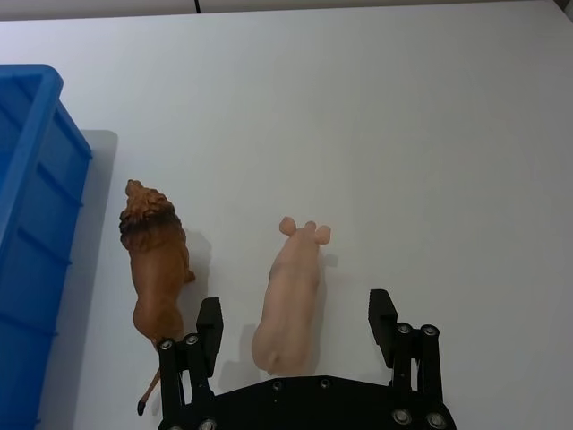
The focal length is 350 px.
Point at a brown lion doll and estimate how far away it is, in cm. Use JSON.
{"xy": [159, 270], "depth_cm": 18.8}
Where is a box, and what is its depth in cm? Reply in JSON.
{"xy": [36, 225], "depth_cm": 20.6}
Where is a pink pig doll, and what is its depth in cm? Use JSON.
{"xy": [291, 305], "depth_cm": 19.2}
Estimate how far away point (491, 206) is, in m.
0.265
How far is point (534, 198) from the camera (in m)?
0.269
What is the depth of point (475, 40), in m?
0.366
